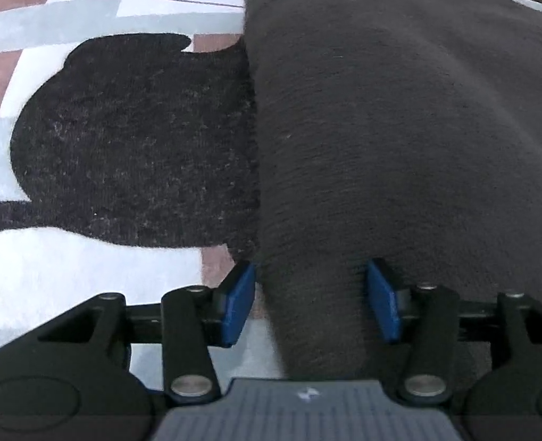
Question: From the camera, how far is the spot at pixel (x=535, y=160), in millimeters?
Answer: Approx. 155 millimeters

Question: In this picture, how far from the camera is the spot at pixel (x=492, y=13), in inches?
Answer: Approx. 8.0 inches

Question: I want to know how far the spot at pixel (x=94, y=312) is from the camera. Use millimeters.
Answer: Approx. 94 millimeters

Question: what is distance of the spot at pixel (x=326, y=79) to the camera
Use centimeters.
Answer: Approx. 17.0 centimeters

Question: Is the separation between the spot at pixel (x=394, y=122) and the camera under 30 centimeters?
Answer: Yes

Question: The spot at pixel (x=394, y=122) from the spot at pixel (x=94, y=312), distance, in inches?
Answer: Approx. 5.2 inches

